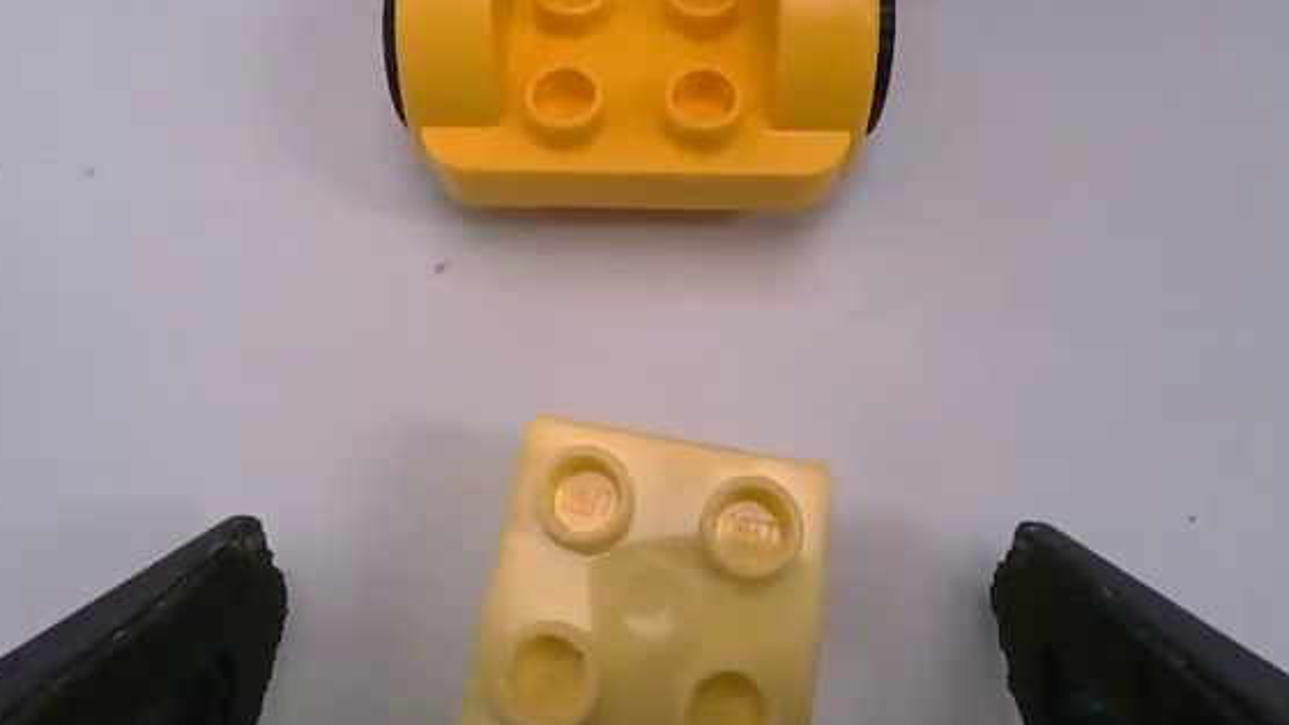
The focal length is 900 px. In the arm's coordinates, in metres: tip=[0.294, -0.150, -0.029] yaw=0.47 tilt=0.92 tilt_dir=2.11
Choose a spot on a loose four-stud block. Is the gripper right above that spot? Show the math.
Loose four-stud block: at (659, 594)
Where the gripper would land: (634, 571)
Error right in the image ≈ 0.004 m
Error up in the image ≈ -0.004 m
Image right, in the arm's axes = (cos(yaw), sin(yaw)) = (cos(0.47), sin(0.47)) = (0.892, 0.453)
Image up, in the arm's axes = (-sin(yaw), cos(yaw)) = (-0.453, 0.892)
Move = error right × image right + error up × image up = 0.004 × (0.892, 0.453) + (-0.004) × (-0.453, 0.892) = (0.005, -0.002) m
New position = tip + move = (0.294, -0.150) + (0.005, -0.002) = (0.299, -0.152) m
Length of the move = √(0.005² + (-0.002)²) = 0.005 m
Lined up (within 0.02 m)? 0.005 < 0.02, so yes
